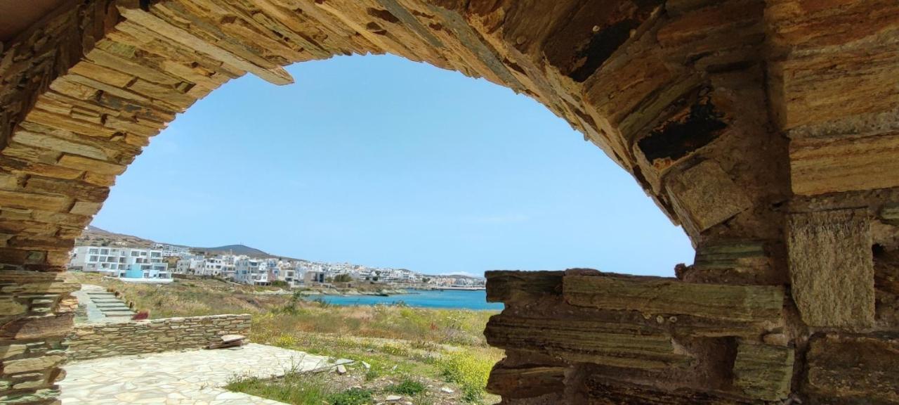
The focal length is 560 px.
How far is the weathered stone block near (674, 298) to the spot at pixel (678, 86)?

around 0.46 m

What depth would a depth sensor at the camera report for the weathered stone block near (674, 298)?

around 1.22 m

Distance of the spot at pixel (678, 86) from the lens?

around 1.24 m

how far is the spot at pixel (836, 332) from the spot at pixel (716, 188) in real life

around 0.40 m

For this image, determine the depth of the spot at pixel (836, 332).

around 1.20 m

